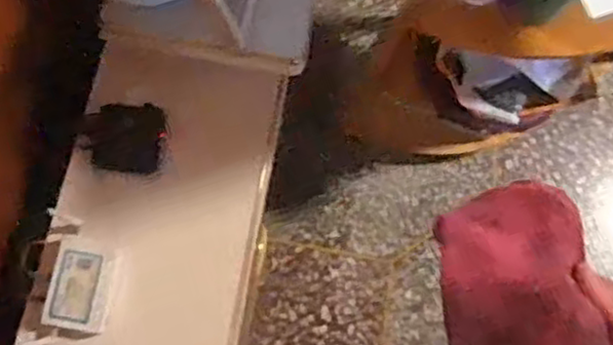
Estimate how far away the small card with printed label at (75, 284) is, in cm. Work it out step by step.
Opposite edges: (89, 248), (69, 334)
Physical span ≈ 13.4 cm
Span in pixels = √((89 − 69)² + (334 − 248)²) = 88 px
Focal length ≈ 710 px
Depth = focal length × physical span ÷ span in pixels = 710 × 13.4 ÷ 88 = 108.1 cm
